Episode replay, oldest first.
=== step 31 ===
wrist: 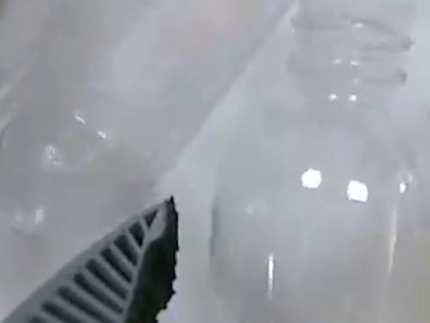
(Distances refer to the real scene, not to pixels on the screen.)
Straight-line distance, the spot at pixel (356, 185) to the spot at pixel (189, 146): 39 mm.
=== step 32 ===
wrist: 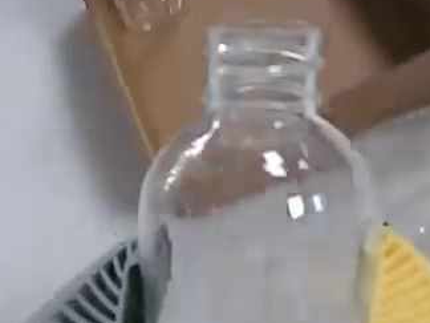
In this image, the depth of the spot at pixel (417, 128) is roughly 275 mm.
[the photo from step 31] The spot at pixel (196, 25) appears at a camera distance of 129 mm.
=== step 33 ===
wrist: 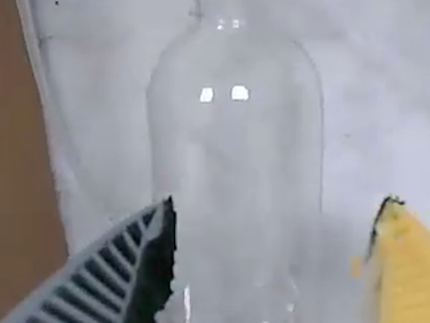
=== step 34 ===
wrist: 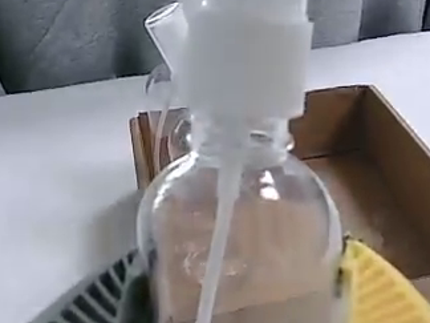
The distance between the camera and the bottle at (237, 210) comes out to 104 mm.
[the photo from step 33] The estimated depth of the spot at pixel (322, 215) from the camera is 174 mm.
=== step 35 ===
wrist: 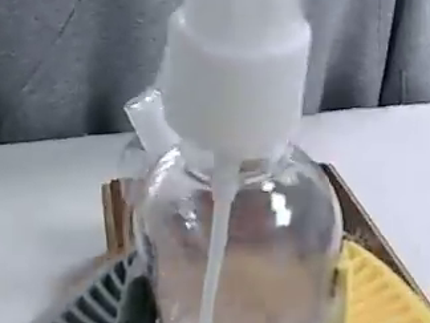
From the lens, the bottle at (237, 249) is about 103 mm away.
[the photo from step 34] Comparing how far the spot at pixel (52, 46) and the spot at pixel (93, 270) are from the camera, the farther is the spot at pixel (52, 46).
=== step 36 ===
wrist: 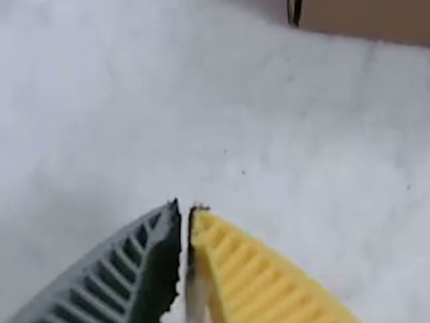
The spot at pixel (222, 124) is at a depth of 177 mm.
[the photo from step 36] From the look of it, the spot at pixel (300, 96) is 179 mm from the camera.
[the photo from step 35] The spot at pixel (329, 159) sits 500 mm from the camera.
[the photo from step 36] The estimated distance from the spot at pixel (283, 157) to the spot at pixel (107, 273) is 77 mm.
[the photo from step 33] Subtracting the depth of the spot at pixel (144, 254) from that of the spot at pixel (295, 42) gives 47 mm.
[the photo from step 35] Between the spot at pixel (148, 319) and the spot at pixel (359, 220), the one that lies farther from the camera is the spot at pixel (359, 220).
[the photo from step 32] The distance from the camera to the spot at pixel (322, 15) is 299 mm.
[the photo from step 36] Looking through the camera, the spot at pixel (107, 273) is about 109 mm away.
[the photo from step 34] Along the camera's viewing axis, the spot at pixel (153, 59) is 503 mm out.
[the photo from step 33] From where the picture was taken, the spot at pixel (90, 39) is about 171 mm away.
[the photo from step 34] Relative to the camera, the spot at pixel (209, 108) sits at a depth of 96 mm.
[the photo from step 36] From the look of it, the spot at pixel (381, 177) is 168 mm from the camera.
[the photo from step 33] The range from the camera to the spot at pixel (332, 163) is 168 mm.
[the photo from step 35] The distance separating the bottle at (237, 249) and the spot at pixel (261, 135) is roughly 21 mm.
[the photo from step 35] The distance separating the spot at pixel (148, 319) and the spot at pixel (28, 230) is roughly 327 mm.
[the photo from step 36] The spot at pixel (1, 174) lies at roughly 173 mm from the camera.
